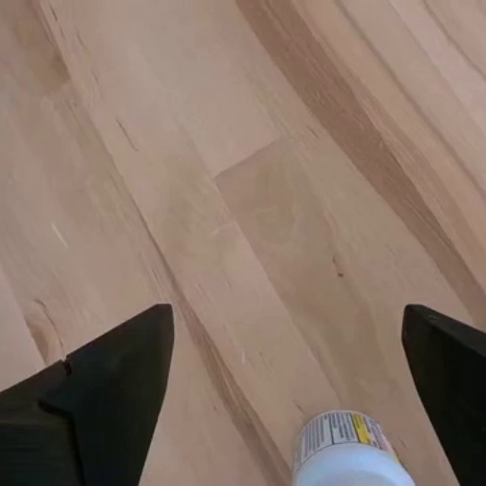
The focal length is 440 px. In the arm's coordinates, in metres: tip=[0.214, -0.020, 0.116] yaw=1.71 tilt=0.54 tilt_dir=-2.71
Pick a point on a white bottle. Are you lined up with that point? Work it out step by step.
White bottle: at (347, 454)
Where the gripper would land: (313, 316)
Error right in the image ≈ 0.014 m
Error up in the image ≈ -0.051 m
Image right, in the arm's axes = (cos(yaw), sin(yaw)) = (cos(1.71), sin(1.71)) = (-0.139, 0.990)
Image up, in the arm's axes = (-sin(yaw), cos(yaw)) = (-0.990, -0.139)
Move = error right × image right + error up × image up = 0.014 × (-0.139, 0.990) + (-0.051) × (-0.990, -0.139) = (0.049, 0.021) m
Target = tip + move = (0.214, -0.020) + (0.049, 0.021) = (0.263, 0.001) m
Length of the move = √(0.049² + 0.021²) = 0.053 m
Lined up (within 0.02 m)? 0.053 ≥ 0.02, so no
